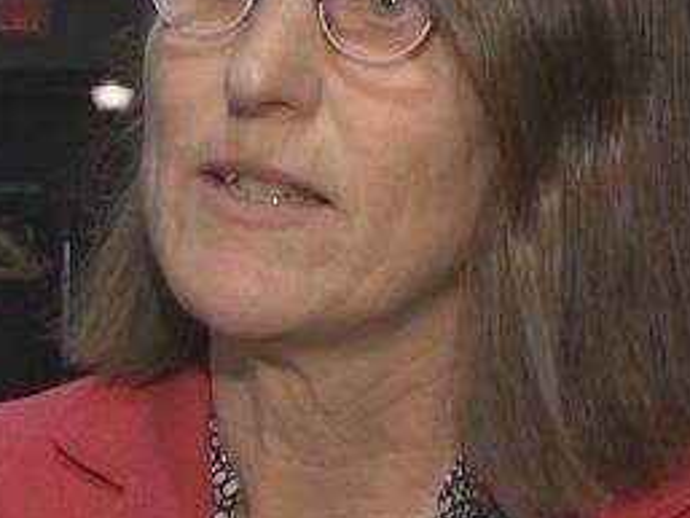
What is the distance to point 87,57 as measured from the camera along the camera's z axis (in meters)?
9.17

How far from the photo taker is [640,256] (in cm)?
101

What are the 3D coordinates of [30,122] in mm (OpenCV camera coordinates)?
(-1556, -678, 9568)

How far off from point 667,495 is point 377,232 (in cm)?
22

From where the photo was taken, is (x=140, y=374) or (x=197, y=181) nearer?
(x=197, y=181)

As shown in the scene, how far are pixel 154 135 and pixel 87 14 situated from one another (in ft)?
27.2

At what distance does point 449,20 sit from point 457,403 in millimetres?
216

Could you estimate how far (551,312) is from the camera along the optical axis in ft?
3.24

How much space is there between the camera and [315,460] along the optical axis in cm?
104

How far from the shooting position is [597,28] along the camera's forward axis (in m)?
0.95

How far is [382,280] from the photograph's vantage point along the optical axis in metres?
0.95

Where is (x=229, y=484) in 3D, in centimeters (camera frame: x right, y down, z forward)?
(-6, 13, 109)

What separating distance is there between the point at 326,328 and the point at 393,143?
97 mm

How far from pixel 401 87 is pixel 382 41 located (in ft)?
0.08

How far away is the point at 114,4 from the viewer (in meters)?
9.15

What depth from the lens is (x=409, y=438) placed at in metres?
1.04

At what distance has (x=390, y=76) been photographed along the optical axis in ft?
3.01

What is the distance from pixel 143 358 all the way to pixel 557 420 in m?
0.26

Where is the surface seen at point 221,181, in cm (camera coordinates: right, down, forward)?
(-6, -4, 94)
